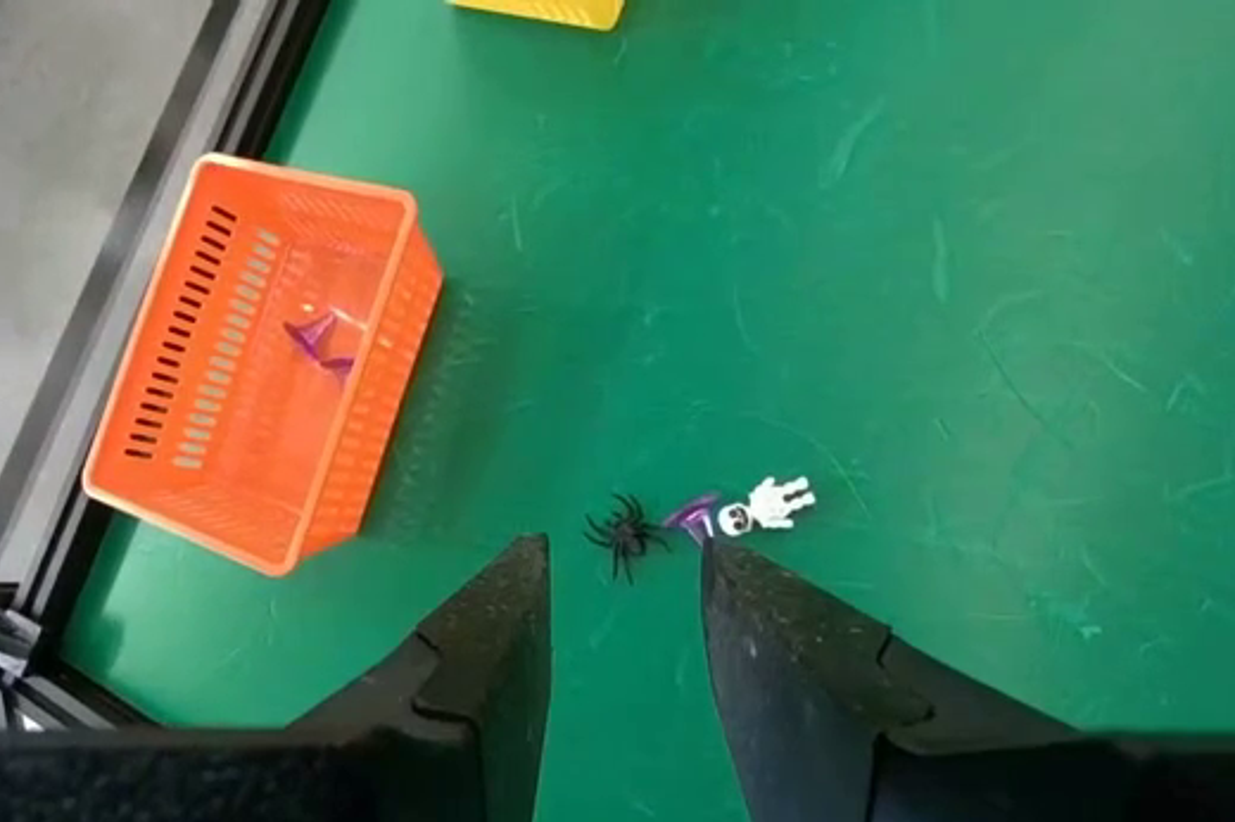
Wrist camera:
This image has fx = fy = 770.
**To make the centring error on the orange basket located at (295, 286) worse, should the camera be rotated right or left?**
right

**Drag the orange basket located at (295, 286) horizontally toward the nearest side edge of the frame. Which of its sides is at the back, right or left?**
right

